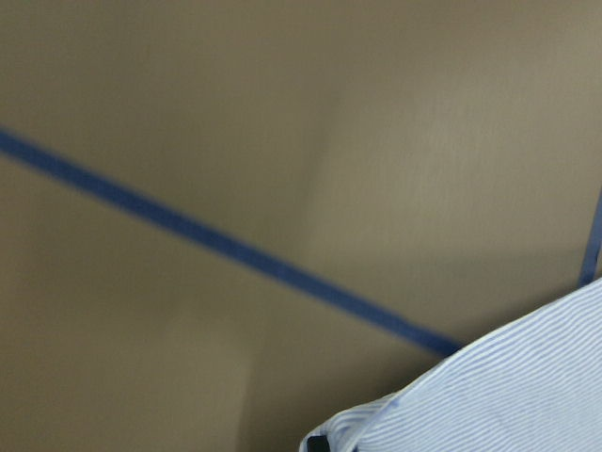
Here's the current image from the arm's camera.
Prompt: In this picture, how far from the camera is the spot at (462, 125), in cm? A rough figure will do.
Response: 24

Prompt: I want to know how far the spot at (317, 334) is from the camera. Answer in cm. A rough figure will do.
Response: 21

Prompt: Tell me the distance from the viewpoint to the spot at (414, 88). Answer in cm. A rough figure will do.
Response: 23

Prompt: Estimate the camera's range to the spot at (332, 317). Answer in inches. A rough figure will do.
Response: 8

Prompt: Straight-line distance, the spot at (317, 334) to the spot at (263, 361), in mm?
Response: 28

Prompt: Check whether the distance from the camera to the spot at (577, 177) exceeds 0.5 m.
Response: no

